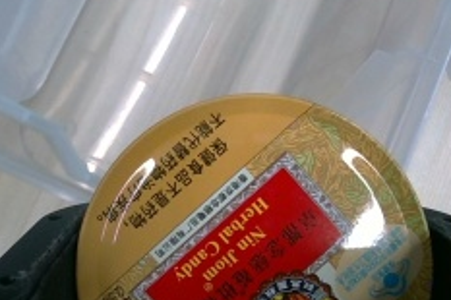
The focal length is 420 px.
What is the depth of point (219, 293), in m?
0.077
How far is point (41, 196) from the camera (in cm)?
24.6
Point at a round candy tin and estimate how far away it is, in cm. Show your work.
Location: (256, 254)
Endpoints: (80, 264), (428, 264)
Span in pixels = 428 - 80 = 348 px
Actual span: about 6.6 cm
Distance from the camera = focal length * actual span / span in pixels = 420 * 6.6 / 348 = 8.0 cm
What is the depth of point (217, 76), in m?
0.255
